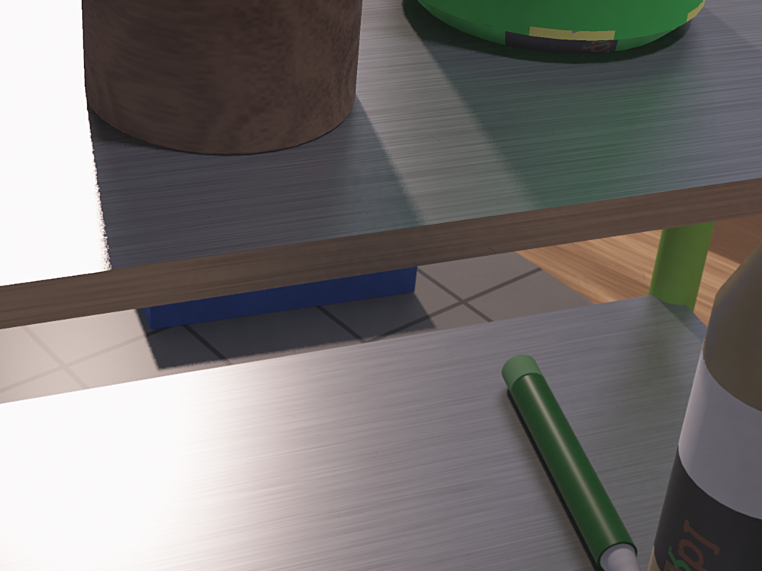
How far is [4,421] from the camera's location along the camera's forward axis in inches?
19.43

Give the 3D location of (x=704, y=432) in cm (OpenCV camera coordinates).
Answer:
(8.8, 4.0, 40.3)

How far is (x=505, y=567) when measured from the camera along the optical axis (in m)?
0.46

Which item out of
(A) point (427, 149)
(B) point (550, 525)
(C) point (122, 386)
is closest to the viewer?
(A) point (427, 149)

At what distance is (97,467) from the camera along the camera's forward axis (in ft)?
1.57

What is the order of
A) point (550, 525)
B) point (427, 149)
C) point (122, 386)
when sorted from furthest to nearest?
point (122, 386)
point (550, 525)
point (427, 149)

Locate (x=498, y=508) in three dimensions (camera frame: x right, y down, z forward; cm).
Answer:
(3.8, 7.2, 47.7)

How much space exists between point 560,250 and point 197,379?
185mm

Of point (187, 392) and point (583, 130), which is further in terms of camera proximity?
point (187, 392)

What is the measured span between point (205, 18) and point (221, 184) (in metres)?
0.03

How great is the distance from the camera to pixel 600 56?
0.33 m

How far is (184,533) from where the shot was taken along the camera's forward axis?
1.497ft

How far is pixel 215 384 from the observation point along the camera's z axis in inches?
20.41

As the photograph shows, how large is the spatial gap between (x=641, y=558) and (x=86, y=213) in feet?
0.86

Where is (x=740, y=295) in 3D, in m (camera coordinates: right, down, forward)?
(0.093, 0.003, 0.386)

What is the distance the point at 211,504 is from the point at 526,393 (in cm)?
11.6

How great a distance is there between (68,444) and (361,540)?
103 millimetres

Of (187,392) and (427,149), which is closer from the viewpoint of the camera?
(427,149)

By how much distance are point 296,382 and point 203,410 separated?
1.42 inches

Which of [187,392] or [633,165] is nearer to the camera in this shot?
[633,165]

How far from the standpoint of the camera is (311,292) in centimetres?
57.2

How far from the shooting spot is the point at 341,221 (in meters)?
0.26

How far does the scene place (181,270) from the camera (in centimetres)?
24.8
